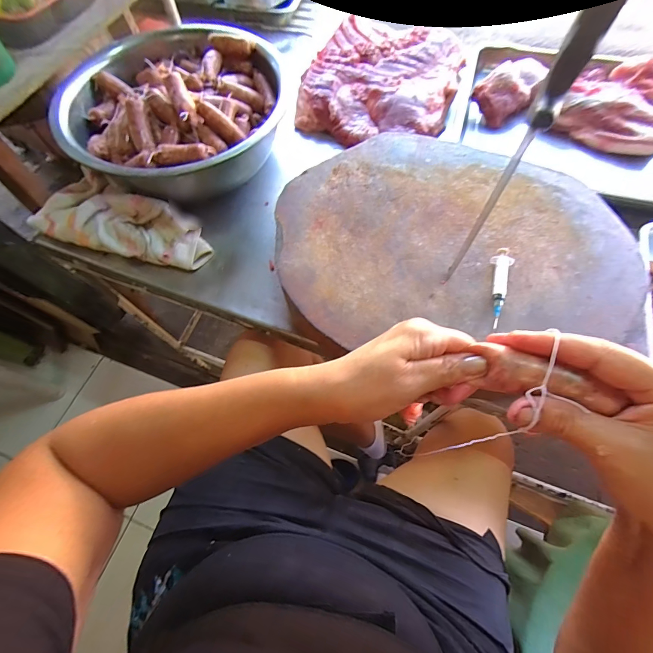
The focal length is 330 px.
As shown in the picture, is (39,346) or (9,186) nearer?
(9,186)

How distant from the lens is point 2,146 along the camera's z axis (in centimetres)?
69.4

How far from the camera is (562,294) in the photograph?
40.0cm

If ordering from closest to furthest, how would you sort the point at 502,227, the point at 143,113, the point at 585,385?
the point at 585,385, the point at 502,227, the point at 143,113

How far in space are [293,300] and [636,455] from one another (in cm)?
32.2

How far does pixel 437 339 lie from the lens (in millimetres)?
221

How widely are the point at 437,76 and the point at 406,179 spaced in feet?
1.127

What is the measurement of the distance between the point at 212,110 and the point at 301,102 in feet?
0.788

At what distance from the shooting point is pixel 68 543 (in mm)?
210

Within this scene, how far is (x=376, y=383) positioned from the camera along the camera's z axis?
20.8cm

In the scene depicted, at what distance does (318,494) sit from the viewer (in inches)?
16.30

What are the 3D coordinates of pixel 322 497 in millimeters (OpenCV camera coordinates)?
(-5, 212, 414)

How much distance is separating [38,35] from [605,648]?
105.7 centimetres

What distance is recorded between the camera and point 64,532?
213 millimetres

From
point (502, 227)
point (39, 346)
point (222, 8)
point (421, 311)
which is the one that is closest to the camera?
point (421, 311)

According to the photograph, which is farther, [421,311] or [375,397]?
[421,311]

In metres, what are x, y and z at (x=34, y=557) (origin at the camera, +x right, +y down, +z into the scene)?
(-0.171, 0.135, 0.195)

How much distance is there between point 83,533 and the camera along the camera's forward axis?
0.223m

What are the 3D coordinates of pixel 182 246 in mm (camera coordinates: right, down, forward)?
(-232, -128, 537)

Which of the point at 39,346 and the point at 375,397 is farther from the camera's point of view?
the point at 39,346

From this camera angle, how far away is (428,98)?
2.100ft

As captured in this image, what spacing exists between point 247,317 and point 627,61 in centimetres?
85.3

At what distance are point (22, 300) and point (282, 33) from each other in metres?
0.964
